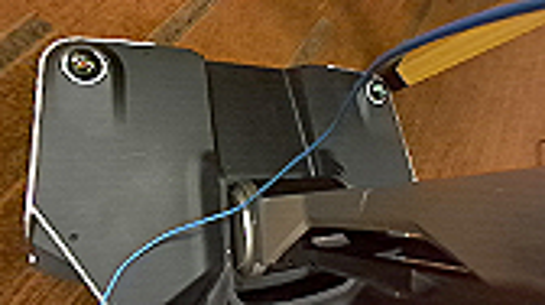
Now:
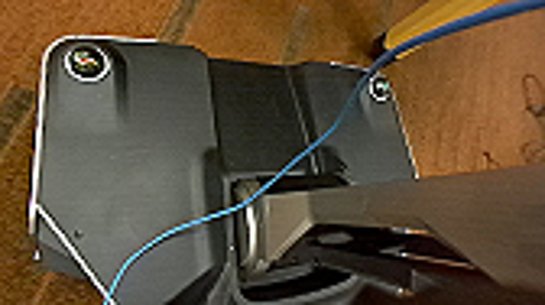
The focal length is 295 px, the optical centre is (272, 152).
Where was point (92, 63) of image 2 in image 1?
[89, 66]
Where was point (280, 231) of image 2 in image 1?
[277, 235]
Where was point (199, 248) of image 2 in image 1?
[195, 251]
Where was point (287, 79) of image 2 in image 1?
[284, 82]
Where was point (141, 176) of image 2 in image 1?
[137, 179]
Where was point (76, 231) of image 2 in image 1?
[72, 234]
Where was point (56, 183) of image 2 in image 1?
[52, 185]
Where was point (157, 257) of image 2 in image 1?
[153, 260]
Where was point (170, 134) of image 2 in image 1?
[167, 137]
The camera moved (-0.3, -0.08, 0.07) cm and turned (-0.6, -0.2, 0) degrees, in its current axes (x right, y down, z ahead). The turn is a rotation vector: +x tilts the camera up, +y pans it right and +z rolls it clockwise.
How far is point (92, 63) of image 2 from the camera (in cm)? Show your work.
In image 1: (89, 66)
Lens distortion: small
Without the rotation = (89, 66) rotated by (0.6, 0.2, 0) degrees = (90, 63)
Parallax in x = 90 − 92 = -2 px, too small to triangulate
Estimated depth ≈ 40.6 cm
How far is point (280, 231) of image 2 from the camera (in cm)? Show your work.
In image 1: (277, 235)
Lens distortion: small
Without the rotation = (277, 235) rotated by (0.6, 0.2, 0) degrees = (278, 232)
Parallax in x = 278 − 280 = -2 px, too small to triangulate
Estimated depth ≈ 32.0 cm
